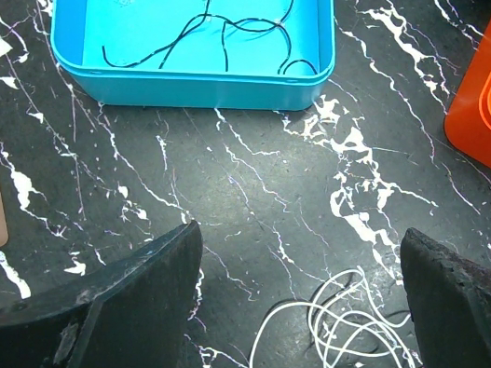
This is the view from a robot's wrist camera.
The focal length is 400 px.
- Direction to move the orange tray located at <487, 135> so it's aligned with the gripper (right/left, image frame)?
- Left
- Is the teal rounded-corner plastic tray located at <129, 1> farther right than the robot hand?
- No
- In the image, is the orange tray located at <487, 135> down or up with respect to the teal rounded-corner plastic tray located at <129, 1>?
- Down
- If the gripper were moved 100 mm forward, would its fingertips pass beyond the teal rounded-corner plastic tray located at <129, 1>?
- No
